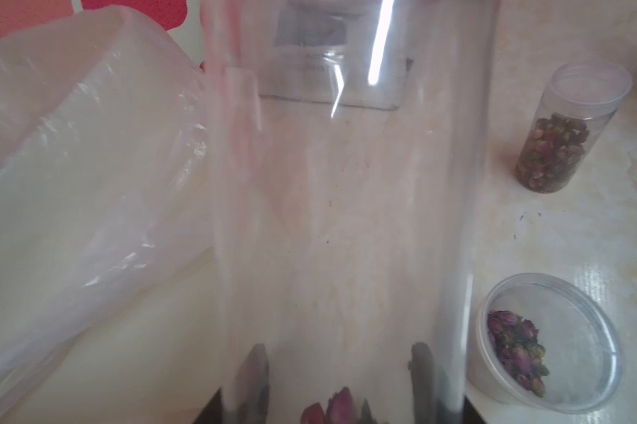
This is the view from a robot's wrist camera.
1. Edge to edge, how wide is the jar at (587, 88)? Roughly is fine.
Looks like 59 mm.
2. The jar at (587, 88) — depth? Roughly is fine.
It's about 228 mm away.
